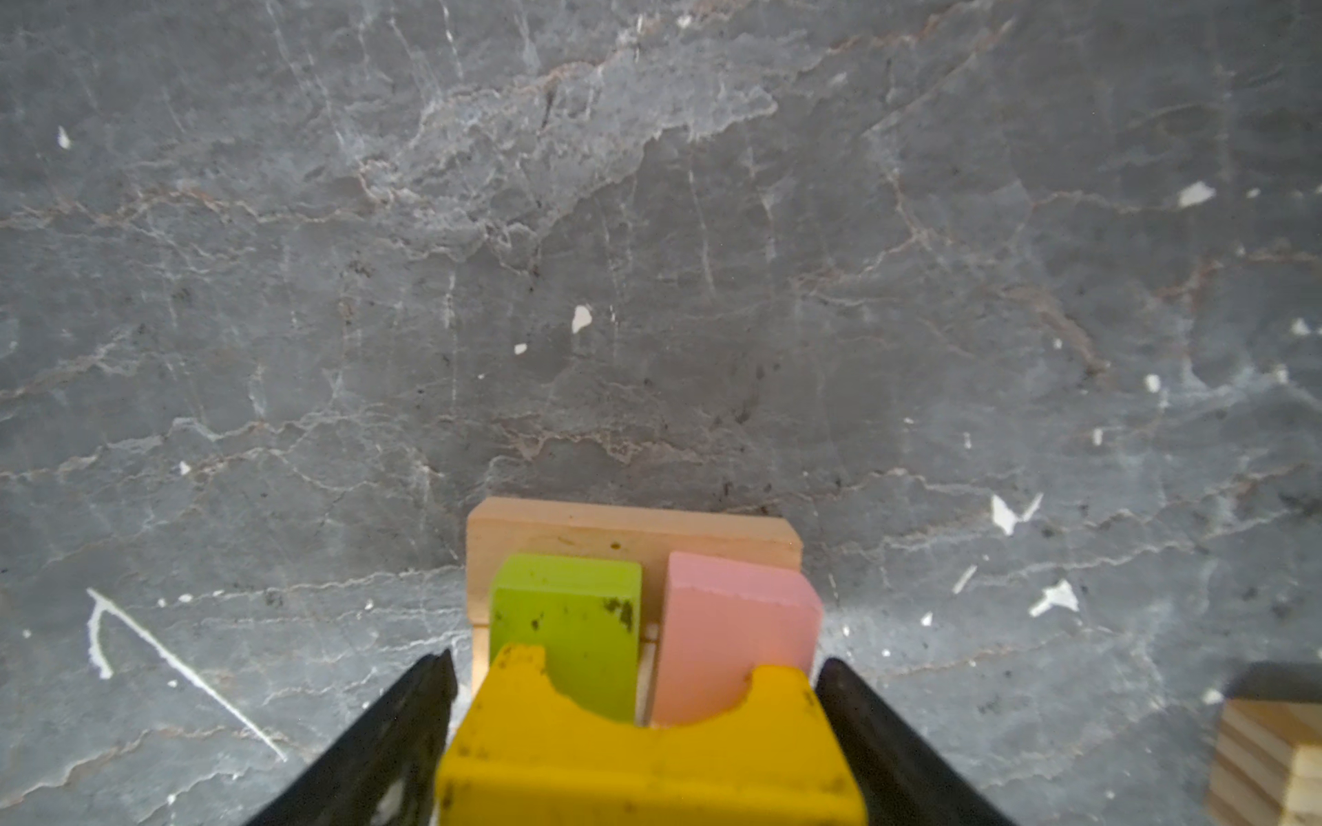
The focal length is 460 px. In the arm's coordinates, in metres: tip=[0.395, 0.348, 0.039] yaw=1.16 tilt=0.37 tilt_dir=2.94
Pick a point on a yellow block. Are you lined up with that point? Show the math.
Yellow block: pixel (539, 761)
Going straight down, the gripper lands at: (628, 677)
Gap right in the image ≈ -0.009 m
Gap up in the image ≈ 0.009 m, after correcting for the viewing angle (in raw pixels, the point is below the landing spot)
Image right, in the arm's axes = (cos(yaw), sin(yaw)) = (cos(1.16), sin(1.16)) = (0.399, 0.917)
Image up, in the arm's axes = (-sin(yaw), cos(yaw)) = (-0.917, 0.399)
Move = gap right · image right + gap up · image up = -0.009 · (0.399, 0.917) + 0.009 · (-0.917, 0.399) = (-0.012, -0.005) m
Goal = tip + move = (0.395, 0.348) + (-0.012, -0.005) = (0.383, 0.343) m
Distance to move = √((-0.012)² + (-0.005)²) = 0.013 m
Lined up (within 0.02 m)? 0.013 < 0.02, so yes
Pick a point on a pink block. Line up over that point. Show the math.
Pink block: pixel (741, 617)
Going straight down, the gripper lands at: (628, 677)
Gap right in the image ≈ 0.022 m
Gap up in the image ≈ 0.015 m
Image right, in the arm's axes = (cos(yaw), sin(yaw)) = (cos(1.16), sin(1.16)) = (0.399, 0.917)
Image up, in the arm's axes = (-sin(yaw), cos(yaw)) = (-0.917, 0.399)
Move = gap right · image right + gap up · image up = 0.022 · (0.399, 0.917) + 0.015 · (-0.917, 0.399) = (-0.005, 0.026) m
Goal = tip + move = (0.395, 0.348) + (-0.005, 0.026) = (0.390, 0.374) m
Distance to move = √((-0.005)² + 0.026²) = 0.026 m
Lined up before moving (within 0.02 m)? 0.026 ≥ 0.02, so no
